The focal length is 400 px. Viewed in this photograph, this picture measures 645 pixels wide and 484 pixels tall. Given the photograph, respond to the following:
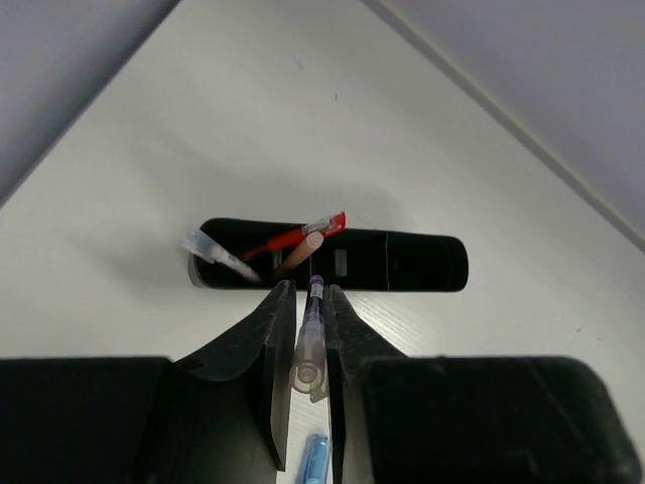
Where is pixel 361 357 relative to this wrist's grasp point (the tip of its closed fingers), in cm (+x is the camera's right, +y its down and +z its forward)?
(1.3, 0.6, -7.0)

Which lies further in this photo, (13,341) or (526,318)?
(526,318)

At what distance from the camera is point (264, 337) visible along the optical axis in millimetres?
92

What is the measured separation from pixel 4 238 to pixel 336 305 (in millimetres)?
315

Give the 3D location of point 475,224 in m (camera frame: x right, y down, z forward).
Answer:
(0.191, -0.030, 0.502)

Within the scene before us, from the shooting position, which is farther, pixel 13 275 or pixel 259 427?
pixel 13 275

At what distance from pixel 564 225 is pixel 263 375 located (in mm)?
618

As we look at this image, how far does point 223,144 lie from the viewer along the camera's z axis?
0.384 meters

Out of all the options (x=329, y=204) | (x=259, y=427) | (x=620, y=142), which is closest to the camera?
(x=259, y=427)

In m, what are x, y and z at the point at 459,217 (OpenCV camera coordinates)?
(0.167, -0.038, 0.493)

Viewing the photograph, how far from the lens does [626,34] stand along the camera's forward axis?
1.409 ft

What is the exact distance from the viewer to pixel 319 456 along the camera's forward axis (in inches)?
14.56

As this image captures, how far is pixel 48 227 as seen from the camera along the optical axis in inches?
12.44

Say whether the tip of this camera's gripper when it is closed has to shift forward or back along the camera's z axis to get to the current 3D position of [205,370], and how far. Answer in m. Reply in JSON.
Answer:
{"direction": "back", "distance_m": 0.079}

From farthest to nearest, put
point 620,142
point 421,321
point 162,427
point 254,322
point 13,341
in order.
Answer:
1. point 620,142
2. point 421,321
3. point 13,341
4. point 254,322
5. point 162,427

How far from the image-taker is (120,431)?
0.103 feet

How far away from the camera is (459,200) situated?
0.496 metres

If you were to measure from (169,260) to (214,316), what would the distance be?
0.064 meters

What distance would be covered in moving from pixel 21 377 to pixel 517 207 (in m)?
0.585

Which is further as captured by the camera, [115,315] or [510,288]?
[510,288]

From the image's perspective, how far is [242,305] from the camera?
371 millimetres

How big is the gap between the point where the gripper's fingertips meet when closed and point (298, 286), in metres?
0.161

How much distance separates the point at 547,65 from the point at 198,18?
42.3cm

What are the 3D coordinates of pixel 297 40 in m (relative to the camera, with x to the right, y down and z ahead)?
(-0.030, -0.229, 0.434)

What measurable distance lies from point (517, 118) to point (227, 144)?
1.425 feet

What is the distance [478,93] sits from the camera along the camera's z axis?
0.553m

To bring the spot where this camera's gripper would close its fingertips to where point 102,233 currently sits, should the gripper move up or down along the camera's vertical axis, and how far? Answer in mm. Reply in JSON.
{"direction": "up", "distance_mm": 28}
